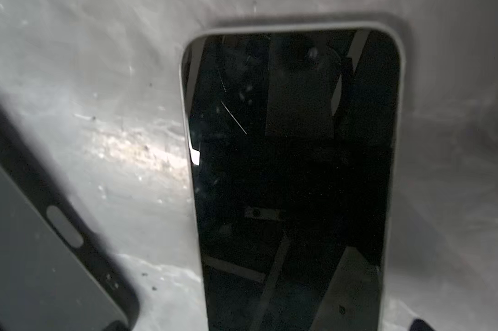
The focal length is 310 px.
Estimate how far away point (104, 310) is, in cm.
13.7
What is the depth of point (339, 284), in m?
0.12
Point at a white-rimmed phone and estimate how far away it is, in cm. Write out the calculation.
Location: (291, 217)
Edge pixels: (194, 211), (388, 211)
Apparent span = 388 - 194 = 194 px
Actual span ~ 7.2 cm
Depth = focal length * actual span / apparent span = 310 * 7.2 / 194 = 11.5 cm
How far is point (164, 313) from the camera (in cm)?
13.5
